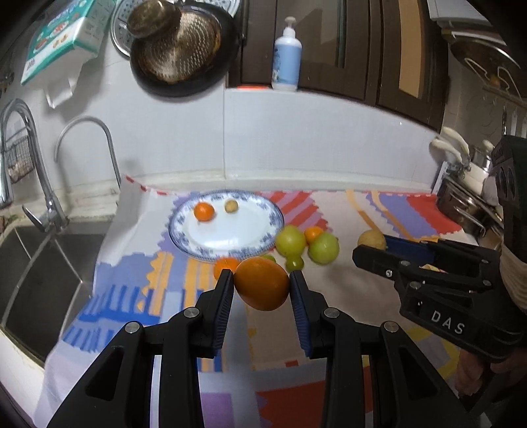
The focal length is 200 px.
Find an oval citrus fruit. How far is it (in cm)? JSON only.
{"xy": [262, 284], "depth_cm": 10.5}
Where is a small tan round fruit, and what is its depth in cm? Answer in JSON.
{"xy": [231, 206], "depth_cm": 40.1}
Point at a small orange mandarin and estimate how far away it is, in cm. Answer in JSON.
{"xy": [204, 211], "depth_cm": 36.4}
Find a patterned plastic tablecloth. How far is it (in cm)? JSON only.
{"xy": [345, 291], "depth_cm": 26.8}
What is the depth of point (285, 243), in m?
0.298
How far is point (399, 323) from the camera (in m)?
0.214
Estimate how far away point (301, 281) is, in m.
0.099
